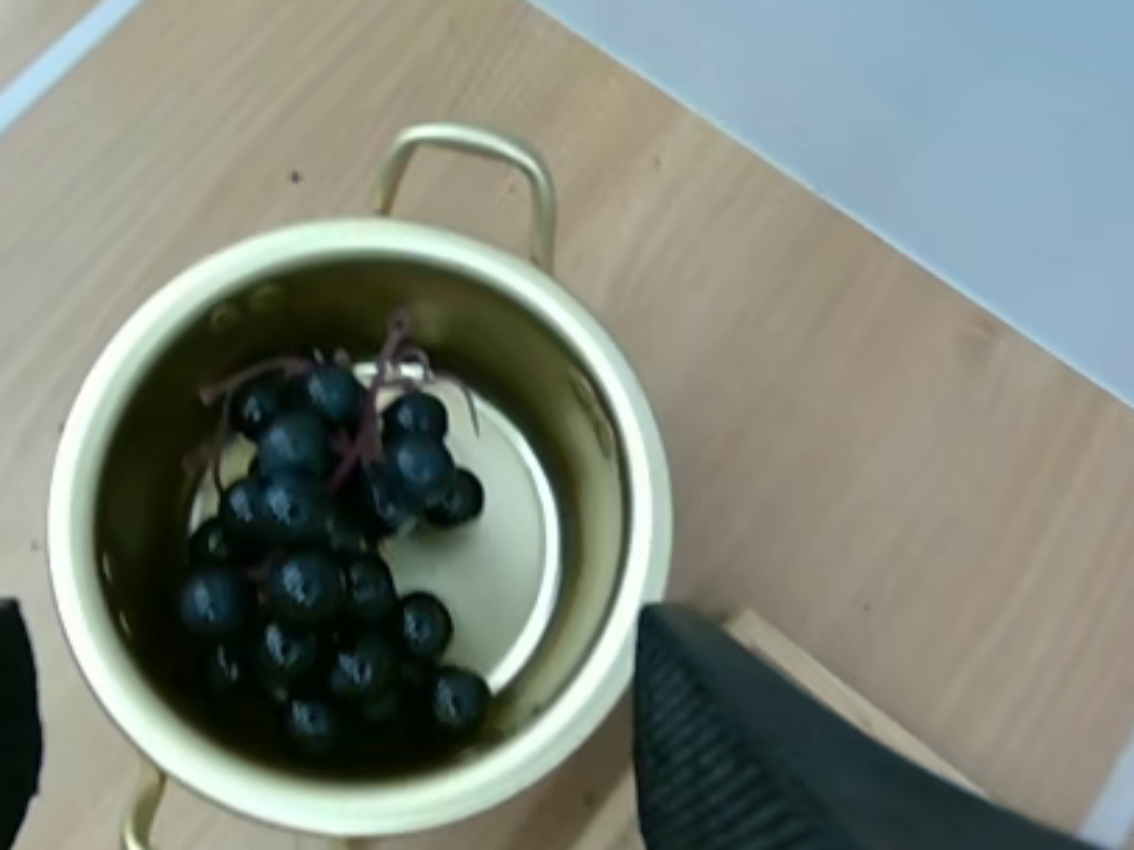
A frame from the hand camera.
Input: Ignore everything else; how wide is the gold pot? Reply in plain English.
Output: Just about 16.6cm.
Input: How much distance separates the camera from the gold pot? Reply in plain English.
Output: I'd say 34.0cm.
